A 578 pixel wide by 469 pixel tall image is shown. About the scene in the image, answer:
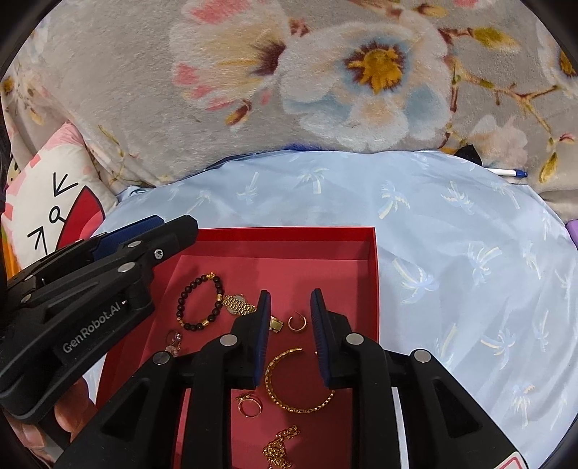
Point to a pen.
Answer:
(505,172)

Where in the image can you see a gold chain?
[278,447]

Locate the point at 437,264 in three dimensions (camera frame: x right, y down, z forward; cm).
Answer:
(14.4, 2.2, 18.5)

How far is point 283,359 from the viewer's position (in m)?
0.173

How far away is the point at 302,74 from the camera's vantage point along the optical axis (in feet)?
0.687

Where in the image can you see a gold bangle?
[292,382]

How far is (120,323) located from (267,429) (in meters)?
0.157

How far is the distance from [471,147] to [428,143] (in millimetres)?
74

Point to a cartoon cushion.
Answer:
[51, 202]

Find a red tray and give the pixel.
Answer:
[373,281]

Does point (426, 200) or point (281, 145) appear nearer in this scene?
point (426, 200)

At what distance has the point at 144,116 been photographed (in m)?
0.272

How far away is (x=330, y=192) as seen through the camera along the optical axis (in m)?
0.249

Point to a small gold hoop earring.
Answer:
[298, 322]

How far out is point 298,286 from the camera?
8.40 inches

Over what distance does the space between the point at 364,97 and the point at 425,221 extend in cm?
16.6

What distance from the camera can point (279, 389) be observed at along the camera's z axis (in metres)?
0.156

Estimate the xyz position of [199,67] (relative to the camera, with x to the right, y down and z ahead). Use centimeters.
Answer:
(-11.7, -22.5, 20.3)

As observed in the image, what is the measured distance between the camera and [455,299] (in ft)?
0.535

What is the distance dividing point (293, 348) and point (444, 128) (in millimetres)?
331

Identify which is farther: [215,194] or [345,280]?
[215,194]

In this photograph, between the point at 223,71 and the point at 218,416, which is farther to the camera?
the point at 223,71

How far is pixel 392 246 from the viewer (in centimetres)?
20.3
